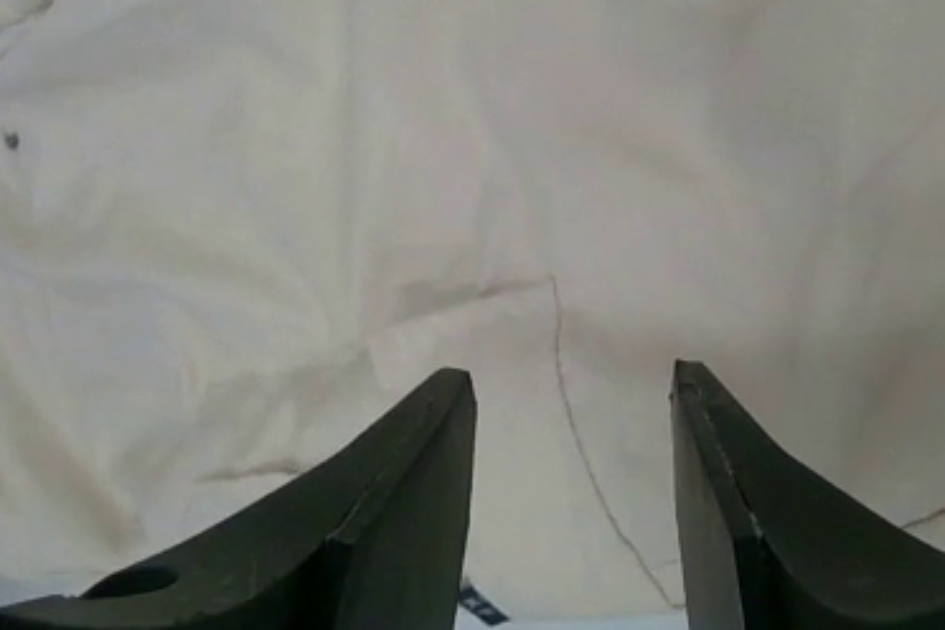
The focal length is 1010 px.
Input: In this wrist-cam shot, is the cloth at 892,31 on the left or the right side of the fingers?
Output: right
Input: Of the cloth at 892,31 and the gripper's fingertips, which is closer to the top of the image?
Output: the cloth at 892,31
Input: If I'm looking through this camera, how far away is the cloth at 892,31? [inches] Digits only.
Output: 9
